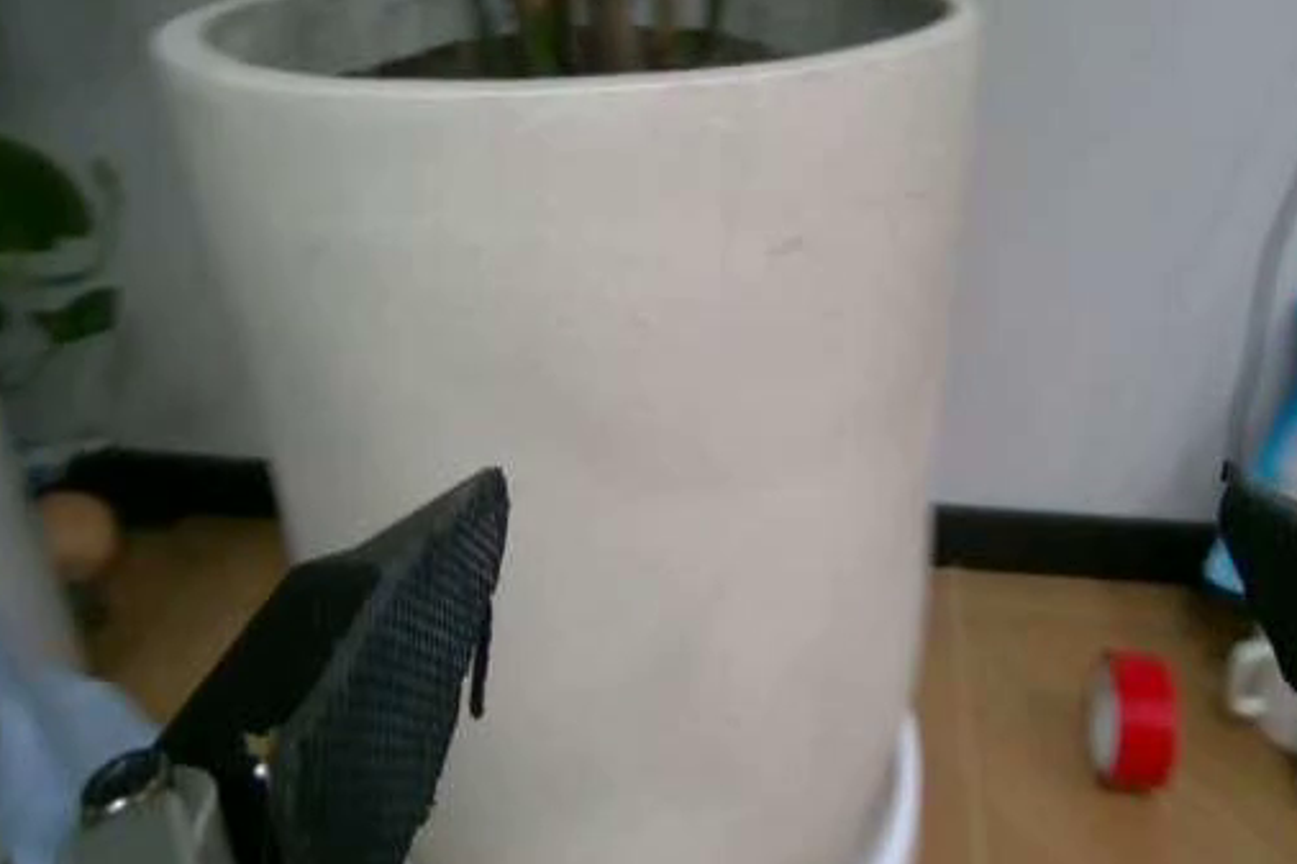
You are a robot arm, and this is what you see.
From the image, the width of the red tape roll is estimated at 7.8 cm.
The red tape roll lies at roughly 69.1 cm from the camera.
